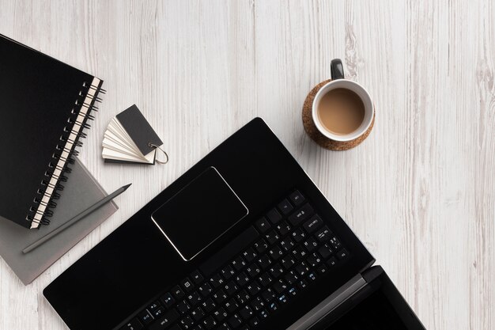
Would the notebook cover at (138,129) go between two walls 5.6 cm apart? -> Yep.
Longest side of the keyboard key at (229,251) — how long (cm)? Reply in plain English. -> In the real world, the longest dimension of the keyboard key at (229,251) is about 9.3 cm.
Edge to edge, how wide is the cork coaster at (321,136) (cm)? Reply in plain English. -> Measured across, the cork coaster at (321,136) comes to 8.8 cm.
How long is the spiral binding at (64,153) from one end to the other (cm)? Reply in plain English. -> The estimate for the length of the spiral binding at (64,153) is 22.1 cm.
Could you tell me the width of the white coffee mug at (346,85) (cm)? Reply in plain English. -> The span of the white coffee mug at (346,85) from edge to edge is 7.8 cm.
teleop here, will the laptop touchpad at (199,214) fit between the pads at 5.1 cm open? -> Nope.
